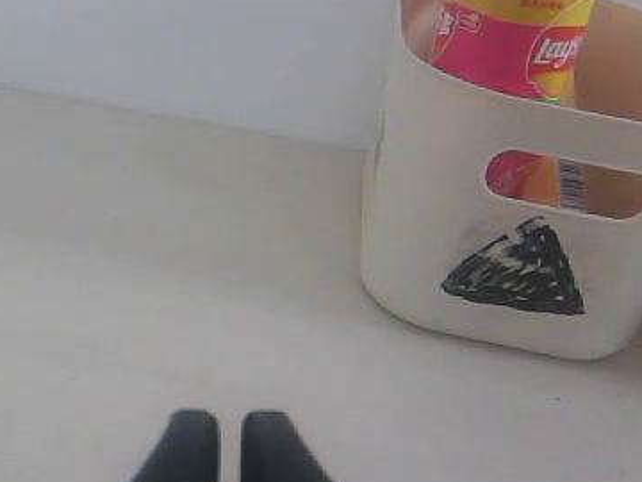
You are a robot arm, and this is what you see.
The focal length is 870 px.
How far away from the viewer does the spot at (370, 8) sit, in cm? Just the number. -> 64.1
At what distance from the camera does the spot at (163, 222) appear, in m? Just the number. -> 0.544
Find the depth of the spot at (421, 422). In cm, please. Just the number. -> 42.8
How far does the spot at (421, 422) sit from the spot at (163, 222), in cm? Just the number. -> 21.2
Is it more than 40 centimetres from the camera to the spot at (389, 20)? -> Yep
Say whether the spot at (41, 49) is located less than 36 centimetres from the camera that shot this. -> Nope
